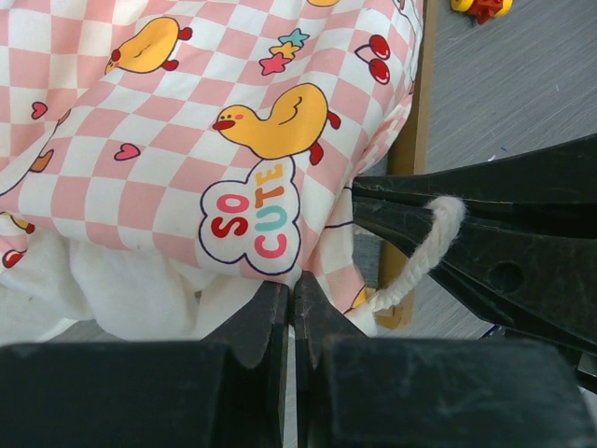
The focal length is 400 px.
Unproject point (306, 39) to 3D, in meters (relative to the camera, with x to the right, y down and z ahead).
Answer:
(0.004, -0.085, 0.186)

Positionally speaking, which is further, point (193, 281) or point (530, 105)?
point (530, 105)

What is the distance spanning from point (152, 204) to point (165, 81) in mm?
67

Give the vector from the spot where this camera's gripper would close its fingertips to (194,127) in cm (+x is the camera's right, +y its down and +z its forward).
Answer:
(-3.7, -5.6, 0.7)

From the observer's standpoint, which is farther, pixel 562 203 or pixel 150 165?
pixel 150 165

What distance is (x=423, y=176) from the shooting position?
0.444 feet

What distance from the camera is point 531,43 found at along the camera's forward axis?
0.478 metres

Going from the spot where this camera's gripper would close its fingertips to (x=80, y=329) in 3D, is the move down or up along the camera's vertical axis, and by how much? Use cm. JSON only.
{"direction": "down", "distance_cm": 7.0}

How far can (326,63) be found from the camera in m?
0.165

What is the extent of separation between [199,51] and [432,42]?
21.7cm

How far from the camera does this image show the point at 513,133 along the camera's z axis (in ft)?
1.519

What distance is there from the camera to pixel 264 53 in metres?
0.184

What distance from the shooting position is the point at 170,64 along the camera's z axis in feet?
0.577

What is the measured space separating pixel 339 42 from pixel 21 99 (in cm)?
14.2

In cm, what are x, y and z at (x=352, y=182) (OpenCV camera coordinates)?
(2.1, -1.6, 15.7)

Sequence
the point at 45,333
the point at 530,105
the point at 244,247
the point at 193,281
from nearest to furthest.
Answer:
the point at 244,247
the point at 193,281
the point at 45,333
the point at 530,105

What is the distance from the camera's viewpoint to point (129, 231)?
135 millimetres

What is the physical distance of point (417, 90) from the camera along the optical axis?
31.0cm

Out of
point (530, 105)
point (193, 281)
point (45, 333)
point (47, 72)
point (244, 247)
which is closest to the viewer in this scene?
point (244, 247)

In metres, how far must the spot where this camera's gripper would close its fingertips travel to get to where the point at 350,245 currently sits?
0.026

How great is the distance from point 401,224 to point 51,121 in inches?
6.39

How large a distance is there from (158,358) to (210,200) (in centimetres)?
10.2

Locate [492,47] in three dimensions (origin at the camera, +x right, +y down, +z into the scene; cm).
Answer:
(22.4, -20.4, 46.4)

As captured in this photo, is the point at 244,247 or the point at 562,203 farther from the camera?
the point at 244,247

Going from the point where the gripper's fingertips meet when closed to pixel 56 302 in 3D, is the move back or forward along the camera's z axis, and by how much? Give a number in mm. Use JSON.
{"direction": "forward", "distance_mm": 53}

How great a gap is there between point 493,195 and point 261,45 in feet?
0.417

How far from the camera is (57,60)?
0.597ft
